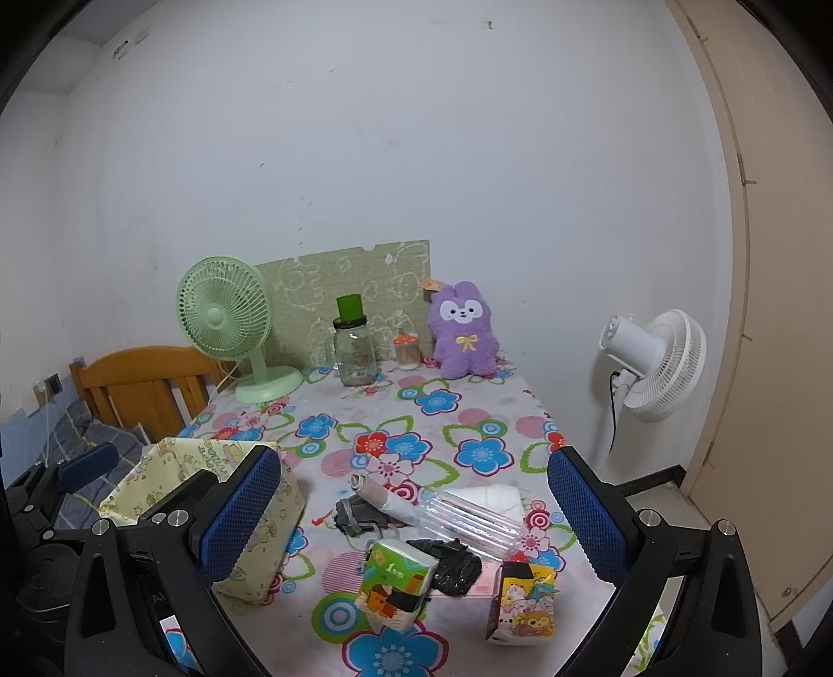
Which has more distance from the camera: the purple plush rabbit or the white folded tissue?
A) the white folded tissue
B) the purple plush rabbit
B
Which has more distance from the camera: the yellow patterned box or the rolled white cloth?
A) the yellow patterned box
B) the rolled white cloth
A
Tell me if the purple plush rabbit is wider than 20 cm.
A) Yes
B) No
B
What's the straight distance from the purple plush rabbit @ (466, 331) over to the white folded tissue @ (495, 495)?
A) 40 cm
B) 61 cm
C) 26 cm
A
